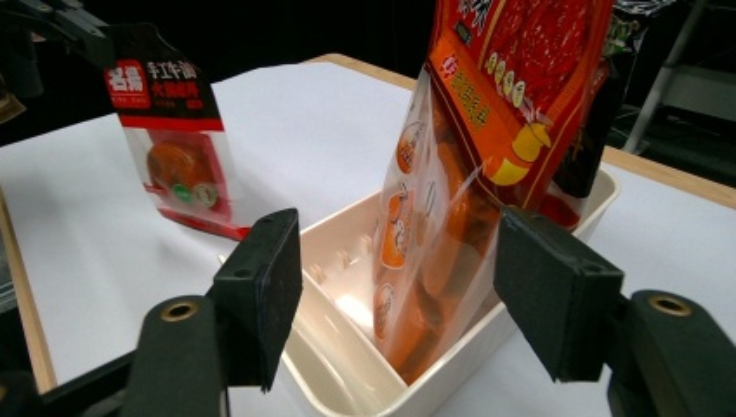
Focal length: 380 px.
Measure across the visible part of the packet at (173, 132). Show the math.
Physical span ≈ 16.8 cm
Edges: (138, 25), (207, 232)
Apparent span = √((207 - 138)² + (232 - 25)²) = 218 px
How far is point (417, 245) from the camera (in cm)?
19.3
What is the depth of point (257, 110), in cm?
55.0
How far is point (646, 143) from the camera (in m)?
1.656
